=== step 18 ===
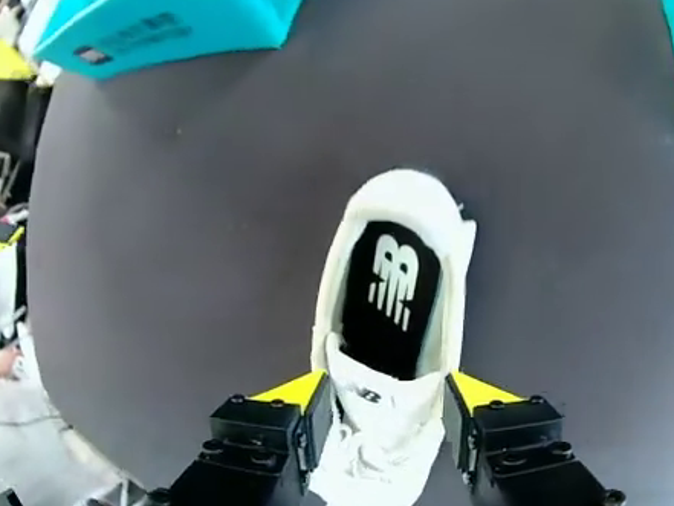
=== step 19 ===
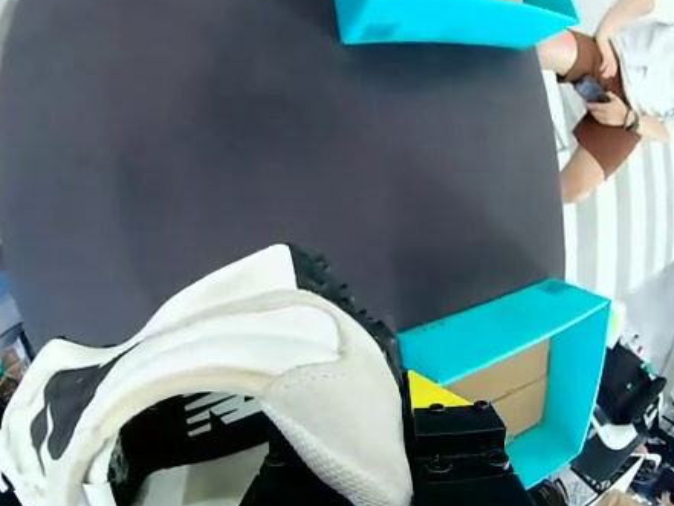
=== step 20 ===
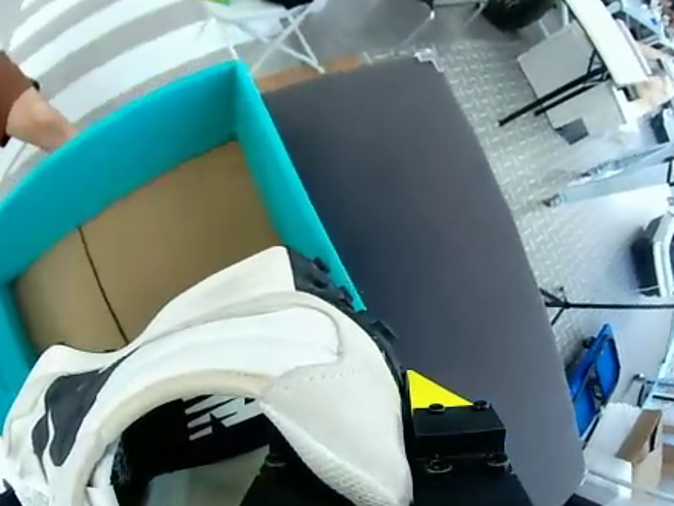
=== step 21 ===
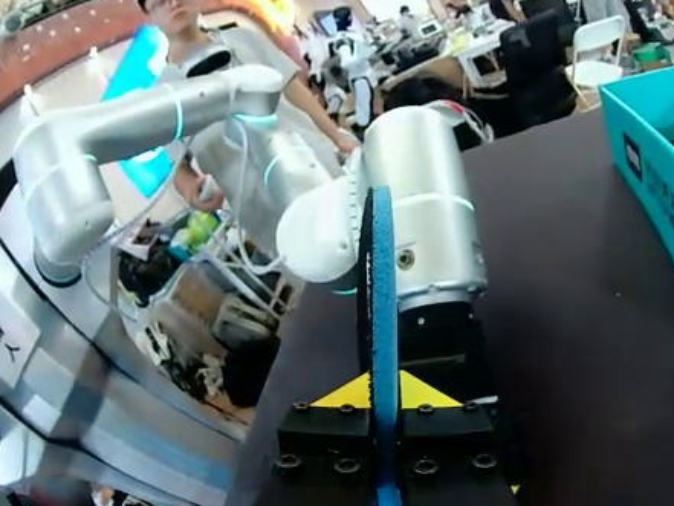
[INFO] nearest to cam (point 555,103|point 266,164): point 266,164
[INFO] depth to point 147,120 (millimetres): 385
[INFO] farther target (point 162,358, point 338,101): point 338,101
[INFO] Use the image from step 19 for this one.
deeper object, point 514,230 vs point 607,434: point 607,434
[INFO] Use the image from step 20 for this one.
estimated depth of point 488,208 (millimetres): 424
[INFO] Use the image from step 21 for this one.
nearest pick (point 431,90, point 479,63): point 431,90
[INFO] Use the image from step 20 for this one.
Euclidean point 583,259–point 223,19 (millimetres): 2104
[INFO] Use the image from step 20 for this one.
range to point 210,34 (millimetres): 1081
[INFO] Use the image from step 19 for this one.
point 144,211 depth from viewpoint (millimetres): 364
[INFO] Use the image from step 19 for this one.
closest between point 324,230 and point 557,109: point 324,230
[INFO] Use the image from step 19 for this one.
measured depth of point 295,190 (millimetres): 389
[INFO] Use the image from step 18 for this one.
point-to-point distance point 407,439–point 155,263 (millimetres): 298
